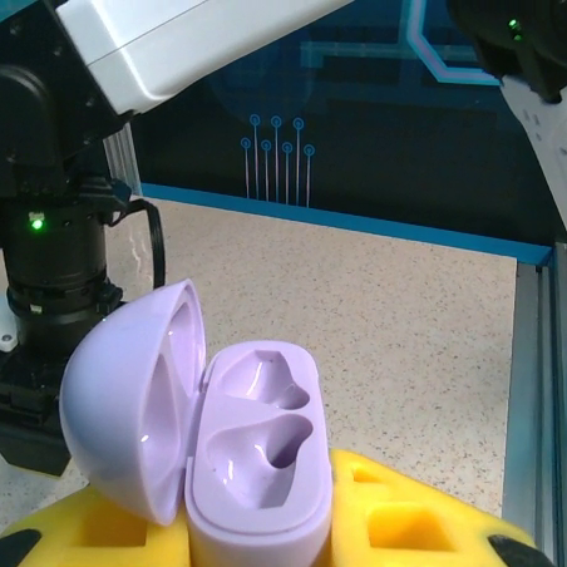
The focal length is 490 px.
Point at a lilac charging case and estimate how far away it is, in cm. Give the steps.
Location: (164, 432)
Opposite edges: (102, 322), (326, 542)
Size in the image = sqrt((326 - 102)^2 + (542 - 322)^2) = 314 px
Actual size: about 4.2 cm
Depth = focal length * actual size / size in the image = 490 * 4.2 / 314 = 6.6 cm
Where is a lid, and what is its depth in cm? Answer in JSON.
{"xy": [134, 373], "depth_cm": 6.2}
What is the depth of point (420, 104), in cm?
65.5
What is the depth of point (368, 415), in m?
0.441
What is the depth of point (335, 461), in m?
0.079
